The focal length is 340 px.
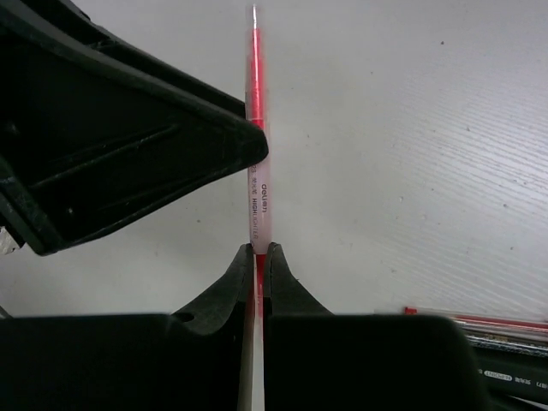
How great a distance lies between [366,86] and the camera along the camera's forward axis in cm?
25.6

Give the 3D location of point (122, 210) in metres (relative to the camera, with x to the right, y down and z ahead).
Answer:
(-0.054, 0.001, 0.119)

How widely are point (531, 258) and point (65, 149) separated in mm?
258

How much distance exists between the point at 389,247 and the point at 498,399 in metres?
0.113

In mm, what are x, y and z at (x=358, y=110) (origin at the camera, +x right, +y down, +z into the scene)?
(63, -74, 258)

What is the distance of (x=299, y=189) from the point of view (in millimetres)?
272

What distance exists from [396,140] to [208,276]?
19.2 centimetres

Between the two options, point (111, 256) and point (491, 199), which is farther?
point (111, 256)

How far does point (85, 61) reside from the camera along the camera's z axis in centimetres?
9.6

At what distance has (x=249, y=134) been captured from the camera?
126mm

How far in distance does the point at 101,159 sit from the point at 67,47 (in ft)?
0.113

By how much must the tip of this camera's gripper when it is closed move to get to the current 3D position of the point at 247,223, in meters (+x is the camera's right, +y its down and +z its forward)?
(-0.019, -0.006, 0.139)

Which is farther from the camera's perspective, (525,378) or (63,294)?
(63,294)

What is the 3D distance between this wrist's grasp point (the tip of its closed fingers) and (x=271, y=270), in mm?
41

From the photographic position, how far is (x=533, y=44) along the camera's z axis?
0.218 meters

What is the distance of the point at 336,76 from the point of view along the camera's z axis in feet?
0.872

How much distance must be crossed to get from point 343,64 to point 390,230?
133 mm

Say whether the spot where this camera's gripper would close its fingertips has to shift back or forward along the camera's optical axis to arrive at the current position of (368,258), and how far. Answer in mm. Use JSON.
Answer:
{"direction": "forward", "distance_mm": 101}

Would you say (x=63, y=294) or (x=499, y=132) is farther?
(x=63, y=294)

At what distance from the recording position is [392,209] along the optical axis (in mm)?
246

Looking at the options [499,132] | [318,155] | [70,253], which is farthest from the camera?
[70,253]

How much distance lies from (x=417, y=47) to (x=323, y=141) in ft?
0.312

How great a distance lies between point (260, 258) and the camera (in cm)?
12.9

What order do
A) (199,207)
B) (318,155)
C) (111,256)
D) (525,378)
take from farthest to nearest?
(111,256) → (199,207) → (318,155) → (525,378)

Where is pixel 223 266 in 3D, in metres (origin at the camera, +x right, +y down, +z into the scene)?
(-0.045, 0.051, 0.294)

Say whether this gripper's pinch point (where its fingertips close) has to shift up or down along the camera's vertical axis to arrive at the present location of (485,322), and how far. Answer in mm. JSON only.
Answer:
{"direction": "down", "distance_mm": 56}

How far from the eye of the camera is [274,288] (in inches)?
3.67
